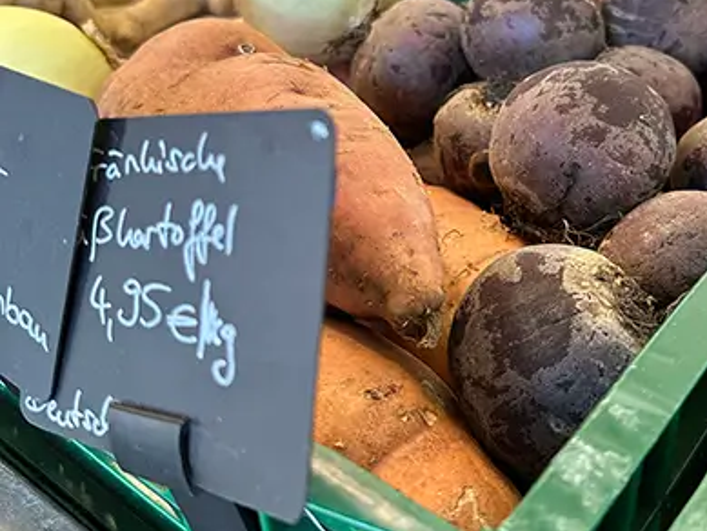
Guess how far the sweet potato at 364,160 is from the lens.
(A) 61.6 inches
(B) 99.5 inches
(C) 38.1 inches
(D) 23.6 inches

D

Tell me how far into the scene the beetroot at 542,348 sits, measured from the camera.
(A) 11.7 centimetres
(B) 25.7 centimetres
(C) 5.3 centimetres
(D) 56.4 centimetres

D

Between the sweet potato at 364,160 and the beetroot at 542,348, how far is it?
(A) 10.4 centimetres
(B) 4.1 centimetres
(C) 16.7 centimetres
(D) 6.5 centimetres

A

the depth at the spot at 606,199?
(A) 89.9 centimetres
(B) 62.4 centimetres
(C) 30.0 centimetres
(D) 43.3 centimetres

B

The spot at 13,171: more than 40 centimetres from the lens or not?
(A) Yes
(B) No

A

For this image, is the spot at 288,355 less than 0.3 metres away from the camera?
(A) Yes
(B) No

B

